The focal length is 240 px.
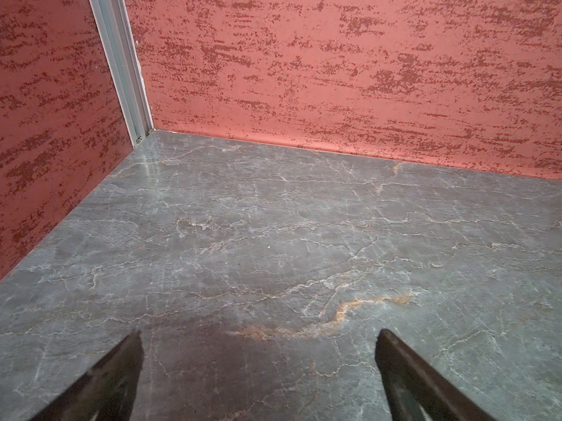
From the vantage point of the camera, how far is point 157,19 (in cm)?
34.3

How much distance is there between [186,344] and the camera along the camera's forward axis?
0.587ft

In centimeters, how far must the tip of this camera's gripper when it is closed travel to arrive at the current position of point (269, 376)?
10.1

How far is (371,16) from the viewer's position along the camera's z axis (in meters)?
0.333

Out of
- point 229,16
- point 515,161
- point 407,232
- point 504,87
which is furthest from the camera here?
point 515,161

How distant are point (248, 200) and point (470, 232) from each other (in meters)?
0.276

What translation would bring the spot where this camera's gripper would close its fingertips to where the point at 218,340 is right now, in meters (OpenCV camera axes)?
(-0.040, 0.046, 0.091)

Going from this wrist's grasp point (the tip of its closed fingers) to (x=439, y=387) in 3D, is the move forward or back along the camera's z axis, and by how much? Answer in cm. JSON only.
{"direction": "back", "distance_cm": 2.4}

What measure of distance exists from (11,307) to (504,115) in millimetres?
652

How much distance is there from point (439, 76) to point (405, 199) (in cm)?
18.5

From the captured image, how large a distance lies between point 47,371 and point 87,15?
0.402 m

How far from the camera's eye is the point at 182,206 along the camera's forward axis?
0.285 m

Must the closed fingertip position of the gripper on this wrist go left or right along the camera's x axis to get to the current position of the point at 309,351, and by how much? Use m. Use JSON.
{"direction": "right", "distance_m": 0.031}

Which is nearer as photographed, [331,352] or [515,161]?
[331,352]

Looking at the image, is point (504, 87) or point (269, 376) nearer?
point (269, 376)

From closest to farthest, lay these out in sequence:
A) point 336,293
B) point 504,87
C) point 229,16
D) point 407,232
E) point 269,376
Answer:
point 269,376
point 336,293
point 407,232
point 229,16
point 504,87

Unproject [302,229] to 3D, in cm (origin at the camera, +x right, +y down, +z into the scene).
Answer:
(2.4, 2.1, 28.4)

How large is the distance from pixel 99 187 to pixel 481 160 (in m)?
0.618

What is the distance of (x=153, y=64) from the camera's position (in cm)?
38.3

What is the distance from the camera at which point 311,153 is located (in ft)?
1.352

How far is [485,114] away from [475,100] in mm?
31

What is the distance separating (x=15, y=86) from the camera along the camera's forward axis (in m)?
0.225

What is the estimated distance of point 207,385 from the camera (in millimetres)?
163

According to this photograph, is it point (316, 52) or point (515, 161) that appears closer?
point (316, 52)

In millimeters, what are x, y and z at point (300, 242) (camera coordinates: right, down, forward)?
(20, 34, 268)

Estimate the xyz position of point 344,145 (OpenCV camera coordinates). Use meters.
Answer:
(0.115, -0.113, 0.454)

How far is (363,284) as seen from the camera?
24.0 centimetres
